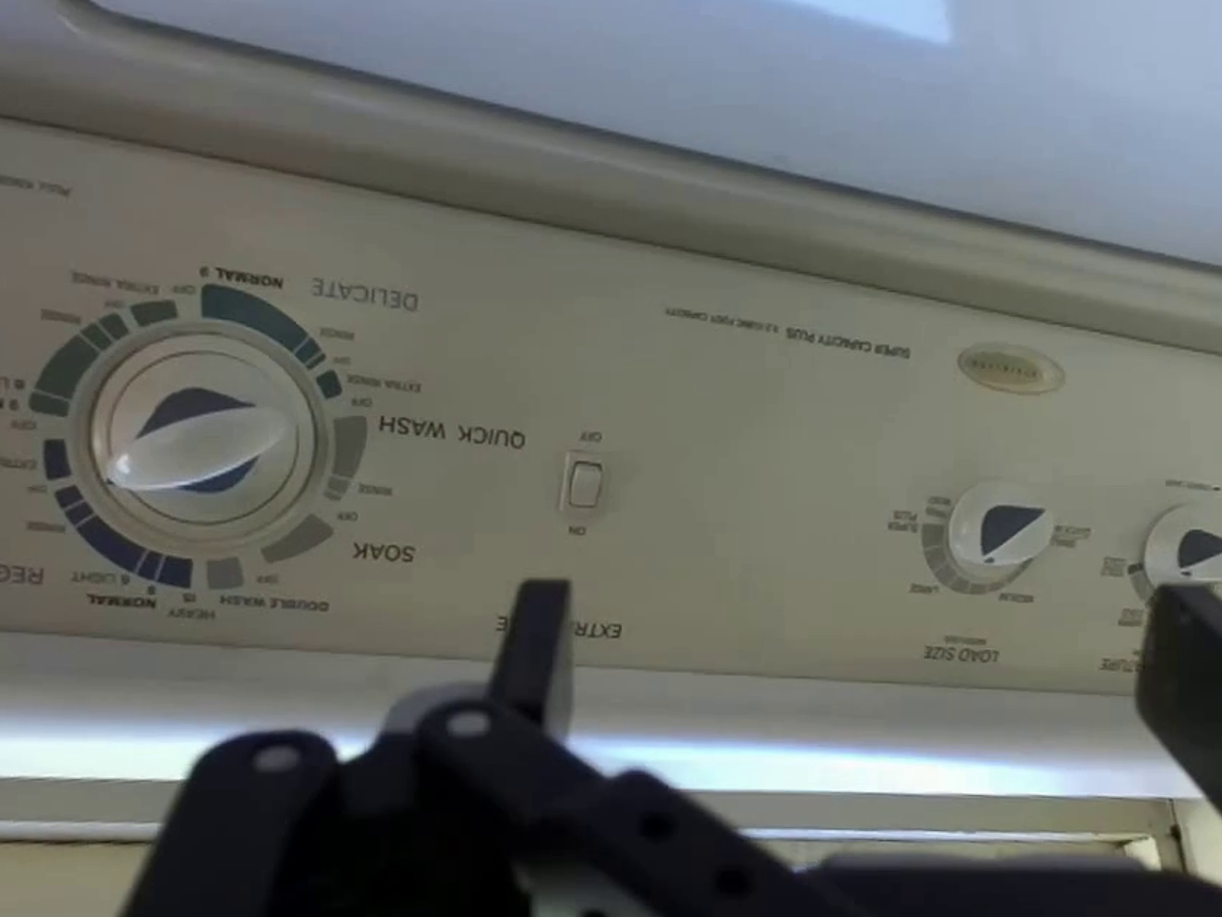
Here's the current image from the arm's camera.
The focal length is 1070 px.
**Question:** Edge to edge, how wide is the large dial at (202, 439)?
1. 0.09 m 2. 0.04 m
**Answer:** 1.

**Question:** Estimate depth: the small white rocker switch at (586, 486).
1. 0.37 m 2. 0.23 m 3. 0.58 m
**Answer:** 1.

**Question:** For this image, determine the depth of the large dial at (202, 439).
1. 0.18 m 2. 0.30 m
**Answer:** 2.

